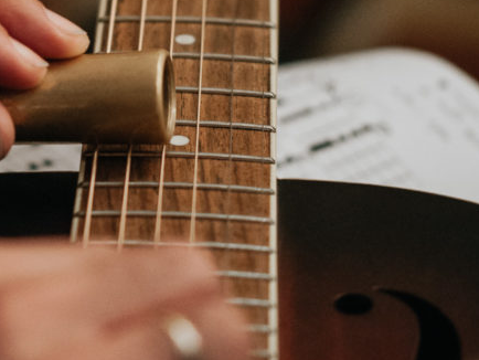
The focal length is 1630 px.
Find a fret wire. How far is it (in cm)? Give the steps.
Pixel: (184, 214)
Endpoints: (92, 212), (270, 219)
Size in the image = sqrt((270 - 92)^2 + (219 - 212)^2) = 178 px
Real size: about 5.3 cm
Depth = focal length * real size / size in the image = 1630 * 5.3 / 178 = 48.5 cm
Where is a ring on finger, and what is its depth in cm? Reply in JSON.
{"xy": [187, 351], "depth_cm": 39.2}
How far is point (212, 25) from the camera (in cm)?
54.9
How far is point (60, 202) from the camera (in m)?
0.539
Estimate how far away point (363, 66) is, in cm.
70.1
